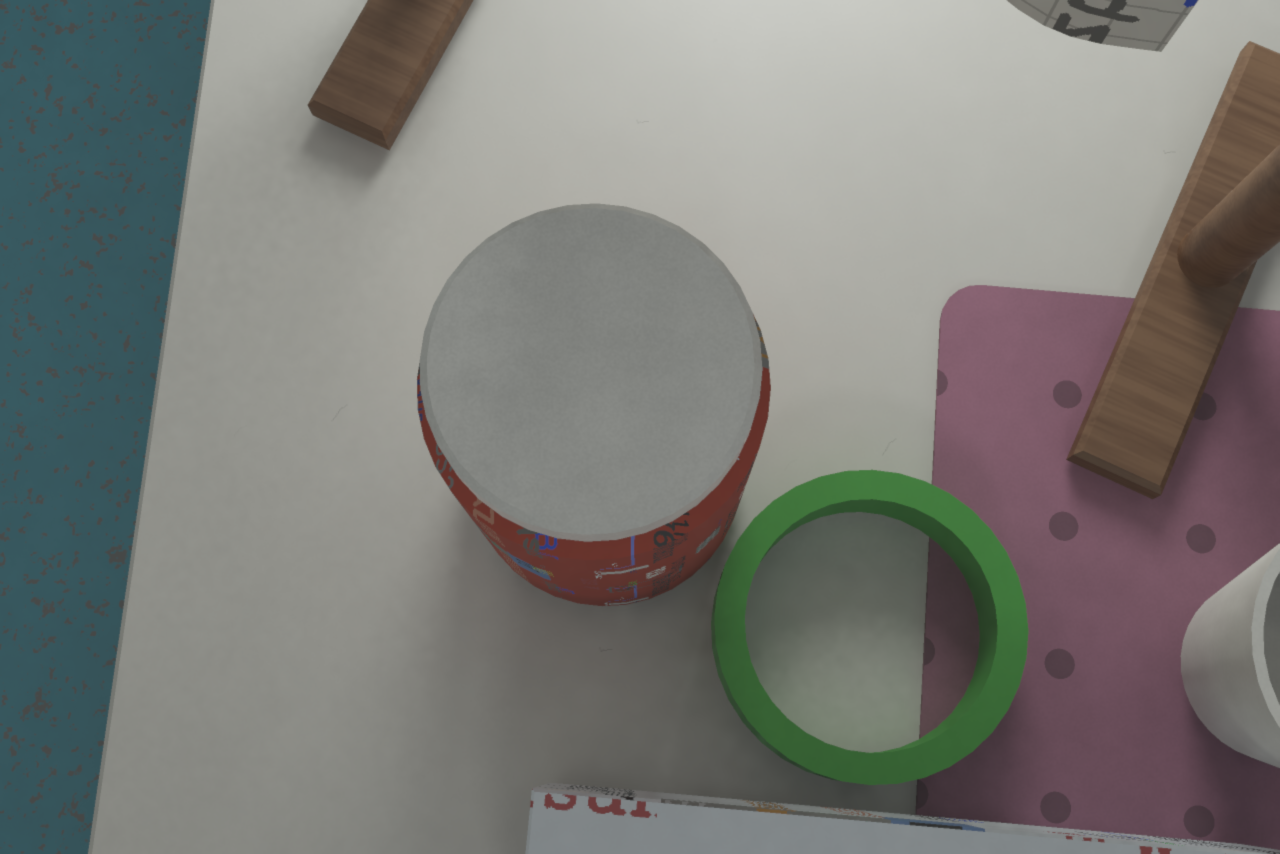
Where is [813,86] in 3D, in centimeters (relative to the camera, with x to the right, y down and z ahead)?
(6.0, -11.9, 49.9)

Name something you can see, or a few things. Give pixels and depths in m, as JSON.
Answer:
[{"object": "jar", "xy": [595, 399], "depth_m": 0.334}]

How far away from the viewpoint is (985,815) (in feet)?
1.451

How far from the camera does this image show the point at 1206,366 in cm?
46.1

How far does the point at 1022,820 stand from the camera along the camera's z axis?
442 millimetres

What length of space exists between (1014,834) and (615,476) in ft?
0.470

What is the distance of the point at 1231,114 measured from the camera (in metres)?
0.481

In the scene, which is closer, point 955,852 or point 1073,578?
point 955,852

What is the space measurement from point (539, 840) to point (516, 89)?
260 millimetres

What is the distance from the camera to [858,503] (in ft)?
1.466

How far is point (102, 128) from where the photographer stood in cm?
117.6

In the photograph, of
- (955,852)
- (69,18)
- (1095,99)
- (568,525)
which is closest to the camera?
(568,525)

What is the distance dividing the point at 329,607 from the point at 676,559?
5.29 inches

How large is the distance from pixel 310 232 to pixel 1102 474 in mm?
275

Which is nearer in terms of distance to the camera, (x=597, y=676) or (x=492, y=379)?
(x=492, y=379)

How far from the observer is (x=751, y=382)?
335 mm

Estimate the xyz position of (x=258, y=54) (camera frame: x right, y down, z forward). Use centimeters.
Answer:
(-13.4, -13.1, 50.3)

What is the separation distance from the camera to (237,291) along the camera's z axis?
1.587ft
